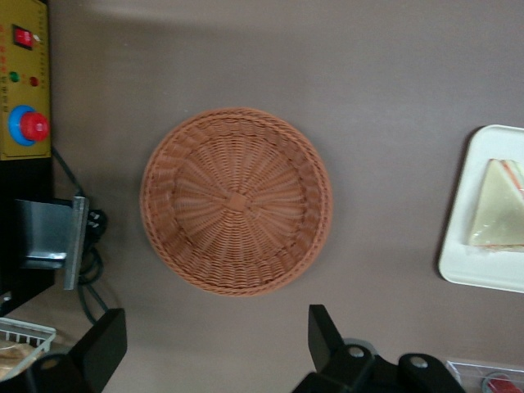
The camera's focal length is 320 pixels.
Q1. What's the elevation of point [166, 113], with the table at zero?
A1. 0.0 centimeters

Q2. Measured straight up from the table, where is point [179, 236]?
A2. 1.7 centimeters

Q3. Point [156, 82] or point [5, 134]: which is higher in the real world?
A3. Point [5, 134]

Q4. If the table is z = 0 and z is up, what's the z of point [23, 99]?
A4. 7.2 centimeters

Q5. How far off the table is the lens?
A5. 52.7 centimeters

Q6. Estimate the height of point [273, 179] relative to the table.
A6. 1.5 centimeters

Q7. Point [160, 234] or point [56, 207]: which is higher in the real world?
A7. Point [56, 207]

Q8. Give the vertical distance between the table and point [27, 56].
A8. 6.1 centimeters

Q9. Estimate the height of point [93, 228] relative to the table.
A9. 3.0 centimeters

